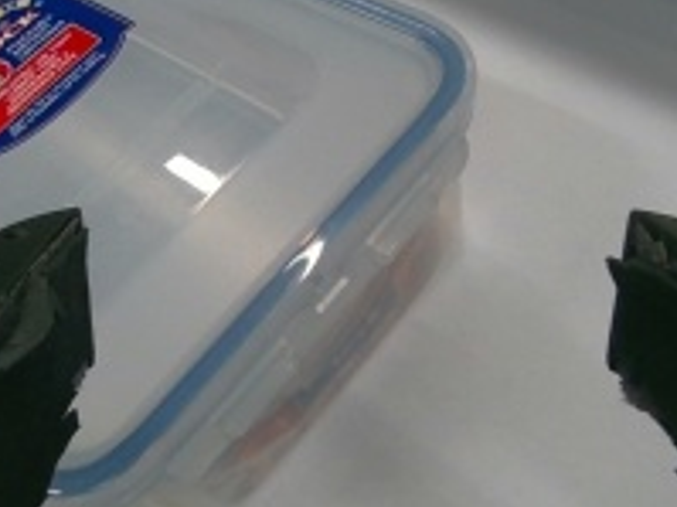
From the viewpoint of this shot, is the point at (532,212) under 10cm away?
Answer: nope
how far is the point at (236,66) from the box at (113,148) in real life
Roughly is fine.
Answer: ~3cm
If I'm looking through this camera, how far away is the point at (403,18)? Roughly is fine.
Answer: ~16cm
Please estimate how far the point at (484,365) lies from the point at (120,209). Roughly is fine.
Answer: ~10cm
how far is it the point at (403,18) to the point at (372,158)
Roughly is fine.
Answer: ~4cm
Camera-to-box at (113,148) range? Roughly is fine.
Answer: ~15cm
